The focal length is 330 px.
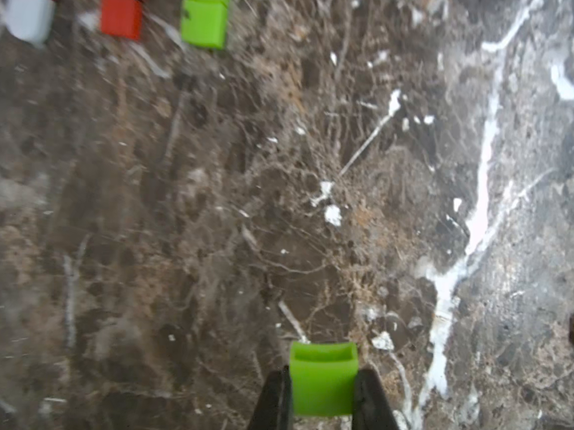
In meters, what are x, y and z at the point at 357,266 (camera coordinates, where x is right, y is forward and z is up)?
(0.035, 0.162, -0.023)

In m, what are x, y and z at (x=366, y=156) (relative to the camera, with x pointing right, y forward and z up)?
(0.038, 0.153, 0.026)

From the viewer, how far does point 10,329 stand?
20.7 centimetres

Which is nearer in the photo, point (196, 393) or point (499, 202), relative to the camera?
point (499, 202)

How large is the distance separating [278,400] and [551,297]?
14.0 cm

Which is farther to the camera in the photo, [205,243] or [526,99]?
[205,243]

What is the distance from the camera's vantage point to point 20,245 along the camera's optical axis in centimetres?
19.8

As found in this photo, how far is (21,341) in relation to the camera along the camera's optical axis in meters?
0.206

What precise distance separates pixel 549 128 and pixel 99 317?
23.9cm

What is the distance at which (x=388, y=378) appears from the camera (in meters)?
0.166

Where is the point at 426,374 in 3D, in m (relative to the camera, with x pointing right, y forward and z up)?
(0.069, 0.162, -0.073)

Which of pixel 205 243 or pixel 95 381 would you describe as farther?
pixel 95 381

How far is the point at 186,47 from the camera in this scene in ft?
0.538

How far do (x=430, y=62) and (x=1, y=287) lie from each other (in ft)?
0.821

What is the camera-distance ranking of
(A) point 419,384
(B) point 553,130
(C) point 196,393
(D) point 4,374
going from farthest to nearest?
(D) point 4,374 > (C) point 196,393 > (A) point 419,384 > (B) point 553,130

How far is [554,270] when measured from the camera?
143 mm

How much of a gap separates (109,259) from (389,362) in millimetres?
153

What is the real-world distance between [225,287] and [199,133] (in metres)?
0.074

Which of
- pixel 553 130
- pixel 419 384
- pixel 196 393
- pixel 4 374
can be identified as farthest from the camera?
pixel 4 374

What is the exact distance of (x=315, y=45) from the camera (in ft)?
0.495

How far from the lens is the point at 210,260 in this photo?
0.177 metres

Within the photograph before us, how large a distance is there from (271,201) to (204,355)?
0.085 meters

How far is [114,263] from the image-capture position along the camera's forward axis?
18.8cm
